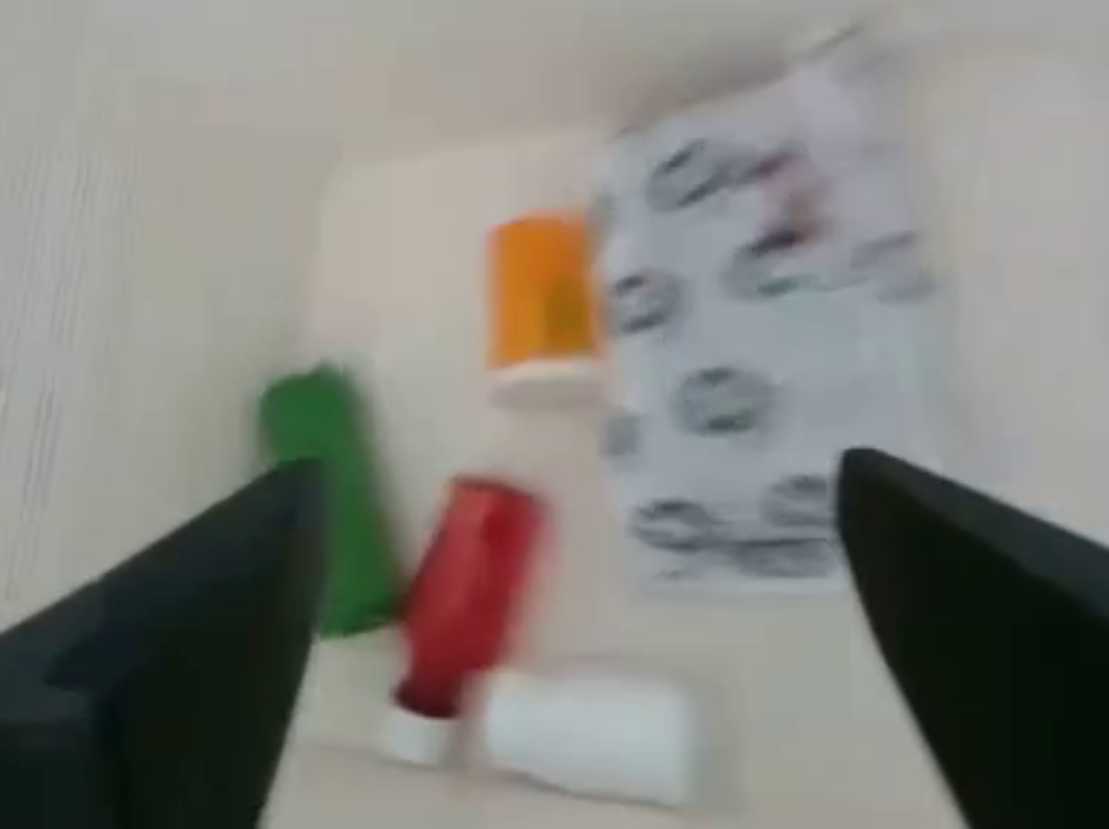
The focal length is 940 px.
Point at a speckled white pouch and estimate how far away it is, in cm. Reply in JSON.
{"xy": [756, 312], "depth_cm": 29.5}
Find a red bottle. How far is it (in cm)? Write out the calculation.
Position in the image: (468, 591)
Edge pixels: (405, 757), (507, 485)
Span in the image = √((507 - 405)² + (757 - 485)²) = 290 px
Actual span ≈ 10.3 cm
Depth = focal length · actual span / span in the image = 940 · 10.3 / 290 = 33.4 cm
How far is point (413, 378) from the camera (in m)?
0.379
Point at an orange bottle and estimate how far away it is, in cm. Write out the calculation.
Position in the image: (540, 303)
Edge pixels: (544, 217), (544, 401)
Span in the image = 401 - 217 = 184 px
Actual span ≈ 6.8 cm
Depth = focal length · actual span / span in the image = 940 · 6.8 / 184 = 34.7 cm
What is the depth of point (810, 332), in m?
0.288
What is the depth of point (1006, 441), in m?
0.286
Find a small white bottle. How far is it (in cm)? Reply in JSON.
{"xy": [589, 735], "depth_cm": 31.2}
